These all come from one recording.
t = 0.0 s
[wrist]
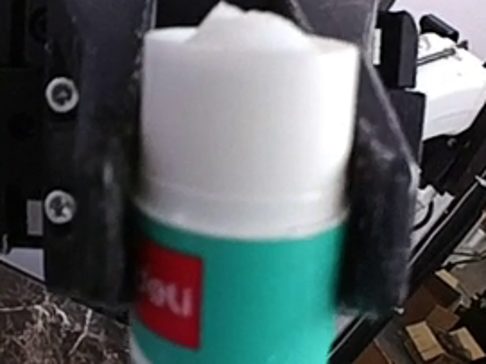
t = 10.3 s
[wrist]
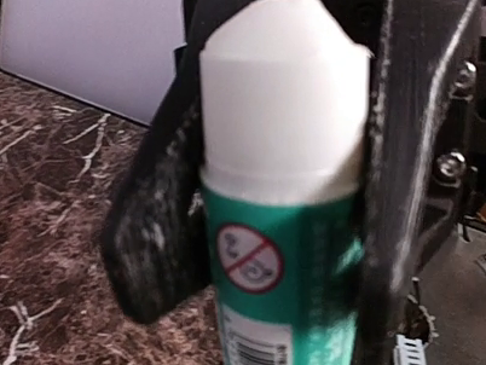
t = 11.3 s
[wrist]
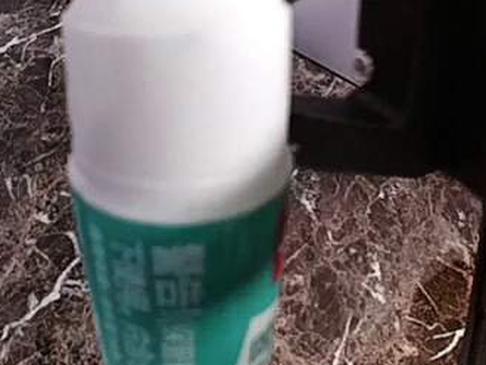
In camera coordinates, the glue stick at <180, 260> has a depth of 5 cm.
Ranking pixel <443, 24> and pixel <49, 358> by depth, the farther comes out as pixel <49, 358>.
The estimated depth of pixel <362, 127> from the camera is 10 cm.
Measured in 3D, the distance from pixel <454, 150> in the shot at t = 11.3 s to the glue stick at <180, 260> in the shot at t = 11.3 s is 8 cm.
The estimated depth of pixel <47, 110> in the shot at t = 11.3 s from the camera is 46 cm.
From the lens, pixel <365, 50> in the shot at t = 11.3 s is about 10 cm away.
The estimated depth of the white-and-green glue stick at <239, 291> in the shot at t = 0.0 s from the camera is 6 cm.
